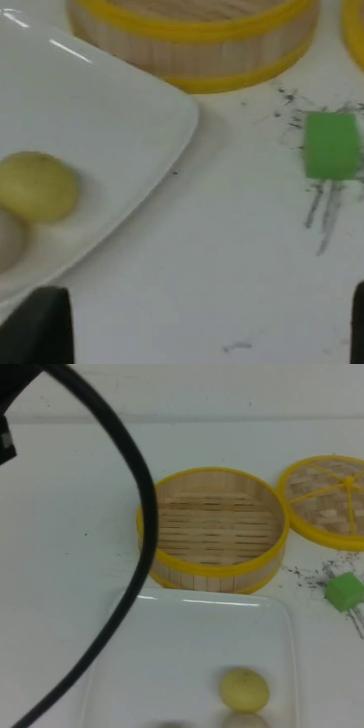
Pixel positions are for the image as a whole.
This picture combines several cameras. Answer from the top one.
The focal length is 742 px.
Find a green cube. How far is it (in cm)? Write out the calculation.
Location: (332, 146)
Endpoints: (332, 112), (332, 180)
Apparent span = 180 - 112 = 68 px
Actual span ~ 4.7 cm
Distance from the camera = focal length * actual span / apparent span = 742 * 4.7 / 68 = 51.3 cm
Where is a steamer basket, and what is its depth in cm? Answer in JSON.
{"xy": [192, 32], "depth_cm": 55.0}
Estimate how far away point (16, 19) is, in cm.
63.4
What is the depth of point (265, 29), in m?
0.562
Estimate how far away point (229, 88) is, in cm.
59.2
